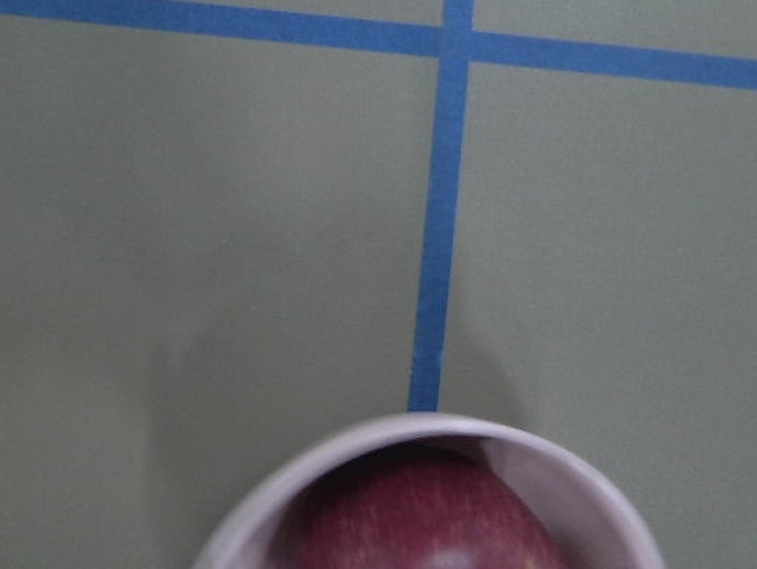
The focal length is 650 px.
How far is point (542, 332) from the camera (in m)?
0.211
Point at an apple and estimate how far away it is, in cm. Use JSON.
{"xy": [411, 505], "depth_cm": 16.0}
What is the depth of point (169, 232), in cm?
20.4
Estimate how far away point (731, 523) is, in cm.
21.4
